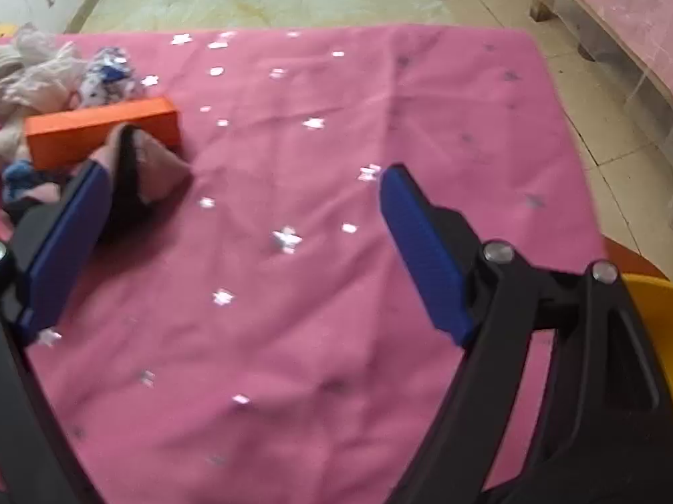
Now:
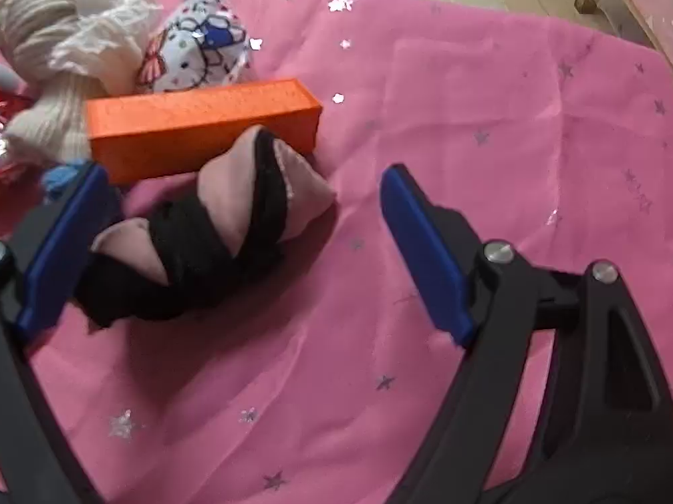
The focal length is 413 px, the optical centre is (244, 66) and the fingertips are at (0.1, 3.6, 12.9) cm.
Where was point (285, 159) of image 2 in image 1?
[142, 141]
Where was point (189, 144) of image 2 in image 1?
[87, 139]
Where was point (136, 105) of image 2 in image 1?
[54, 117]
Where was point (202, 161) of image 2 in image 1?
[92, 148]
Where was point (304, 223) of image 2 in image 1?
[165, 188]
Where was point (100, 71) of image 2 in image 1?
[38, 103]
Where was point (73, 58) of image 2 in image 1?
[19, 94]
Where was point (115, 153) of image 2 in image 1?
[43, 147]
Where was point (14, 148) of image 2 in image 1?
out of view
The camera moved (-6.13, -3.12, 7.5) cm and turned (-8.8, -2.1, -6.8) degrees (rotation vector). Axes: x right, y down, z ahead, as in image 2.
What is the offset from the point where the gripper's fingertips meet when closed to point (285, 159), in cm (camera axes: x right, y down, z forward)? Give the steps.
Match in image 1: (142, 141)
Lens distortion: small
Corrected for the turn = (142, 141) rotated by (8.8, 2.1, 6.8) degrees = (155, 65)
Shift in x = 155 - 285 = -130 px
Pixels from centre = 155 - 244 = -89 px
Depth = (focal length * move right - pixels from centre * move ahead) / shift = (413 * (-6.13) - (-89) * 7.5) / (-130) = (-2531.69 - (-667.5)) / (-130) = -1864.19 / (-130) = 14.3 cm
Right of the camera = (x - centre x) * depth / focal length = (285 - 244) * 14.3 / 413 = 1.4 cm
Down from the camera = (y - centre y) * depth / focal length = (159 - 66) * 14.3 / 413 = 3.2 cm
Offset = (right, down, depth) - fingertips = (1.4, 3.2, 14.3) - (0.1, 3.6, 12.9) = (1.3, -0.4, 1.4) cm
Would closing now pinch that exact spot? maybe
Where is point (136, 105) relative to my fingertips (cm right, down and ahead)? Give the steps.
Match in image 1: (54, 117)
Lens distortion: large, but it mostly cancels out here
Corrected for the turn = (54, 117) rotated by (8.8, 2.1, 6.8) degrees = (72, 32)
Shift in y = 32 - 105 = -73 px
Pixels from centre = 32 - 66 = -34 px
Depth = (focal length * move down - pixels from centre * move ahead) / shift = (413 * (-3.12) - (-34) * 7.5) / (-73) = (-1288.56 - (-255)) / (-73) = -1033.56 / (-73) = 14.2 cm
Right of the camera = (x - centre x) * depth / focal length = (136 - 244) * 14.2 / 413 = -3.7 cm
Down from the camera = (y - centre y) * depth / focal length = (105 - 66) * 14.2 / 413 = 1.3 cm
Offset = (right, down, depth) - fingertips = (-3.7, 1.3, 14.2) - (0.1, 3.6, 12.9) = (-3.8, -2.3, 1.3) cm
Would closing now pinch that exact spot? no
